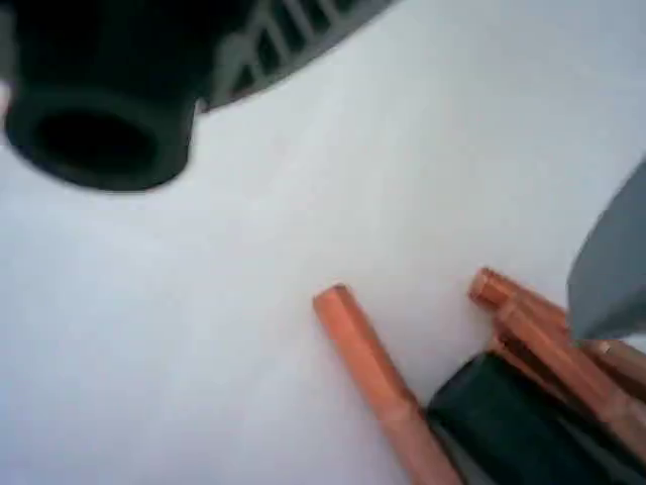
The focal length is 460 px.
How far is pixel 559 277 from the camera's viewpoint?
234 mm

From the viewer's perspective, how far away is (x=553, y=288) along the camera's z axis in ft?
0.768

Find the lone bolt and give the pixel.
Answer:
(369, 370)

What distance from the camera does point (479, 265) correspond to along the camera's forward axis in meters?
0.234

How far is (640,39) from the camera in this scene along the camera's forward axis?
0.212m

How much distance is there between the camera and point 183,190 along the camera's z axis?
0.750 feet

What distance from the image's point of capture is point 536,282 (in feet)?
0.768

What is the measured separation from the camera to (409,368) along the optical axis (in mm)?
244
